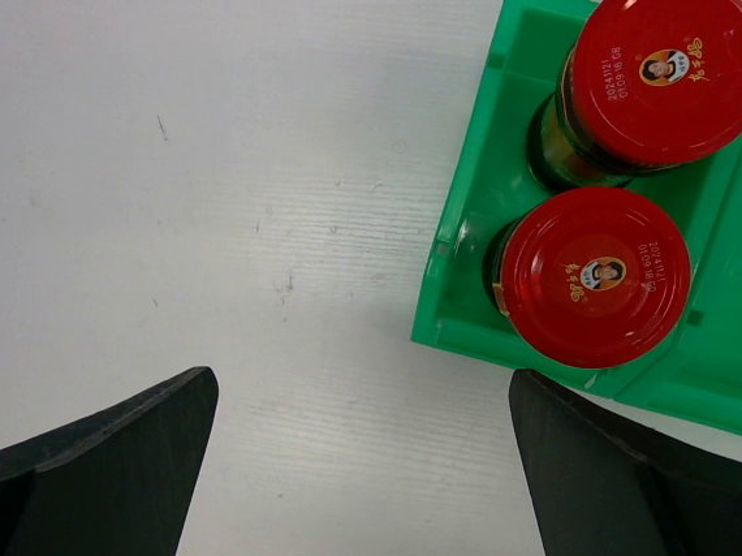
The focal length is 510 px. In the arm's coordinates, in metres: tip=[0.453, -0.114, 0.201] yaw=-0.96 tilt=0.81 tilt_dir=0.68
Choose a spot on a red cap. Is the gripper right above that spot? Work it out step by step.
Red cap: pixel (596, 263)
Going straight down, the gripper lands at: (393, 326)
Gap right in the picture ~ 0.079 m
Gap up in the picture ~ 0.035 m
Picture right, in the arm's axes = (cos(yaw), sin(yaw)) = (cos(-0.96), sin(-0.96)) = (0.574, -0.819)
Picture up, in the arm's axes = (-sin(yaw), cos(yaw)) = (0.819, 0.574)
Move = gap right * picture right + gap up * picture up = 0.079 * (0.574, -0.819) + 0.035 * (0.819, 0.574) = (0.074, -0.045) m
Target = tip + move = (0.453, -0.114) + (0.074, -0.045) = (0.527, -0.159) m
Length of the move = sqrt(0.074**2 + (-0.045)**2) = 0.087 m
Lined up (within 0.02 m)? 0.087 >= 0.02, so no
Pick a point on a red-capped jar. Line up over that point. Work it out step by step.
Red-capped jar: pixel (665, 81)
Going straight down, the gripper lands at: (393, 326)
Gap right in the picture ~ 0.099 m
Gap up in the picture ~ 0.096 m
Picture right, in the arm's axes = (cos(yaw), sin(yaw)) = (cos(-0.96), sin(-0.96)) = (0.574, -0.819)
Picture up, in the arm's axes = (-sin(yaw), cos(yaw)) = (0.819, 0.574)
Move = gap right * picture right + gap up * picture up = 0.099 * (0.574, -0.819) + 0.096 * (0.819, 0.574) = (0.135, -0.026) m
Target = tip + move = (0.453, -0.114) + (0.135, -0.026) = (0.588, -0.140) m
Length of the move = sqrt(0.135**2 + (-0.026)**2) = 0.137 m
Lined up before moving (within 0.02 m)? 0.137 >= 0.02, so no
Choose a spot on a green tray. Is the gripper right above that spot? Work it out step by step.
Green tray: pixel (727, 370)
Going straight down, the gripper lands at: (393, 326)
Gap right in the picture ~ 0.203 m
Gap up in the picture ~ -0.024 m
Picture right, in the arm's axes = (cos(yaw), sin(yaw)) = (cos(-0.96), sin(-0.96)) = (0.574, -0.819)
Picture up, in the arm's axes = (-sin(yaw), cos(yaw)) = (0.819, 0.574)
Move = gap right * picture right + gap up * picture up = 0.203 * (0.574, -0.819) + (-0.024) * (0.819, 0.574) = (0.097, -0.180) m
Target = tip + move = (0.453, -0.114) + (0.097, -0.180) = (0.550, -0.294) m
Length of the move = sqrt(0.097**2 + (-0.180)**2) = 0.204 m
Lined up (within 0.02 m)? 0.204 >= 0.02, so no
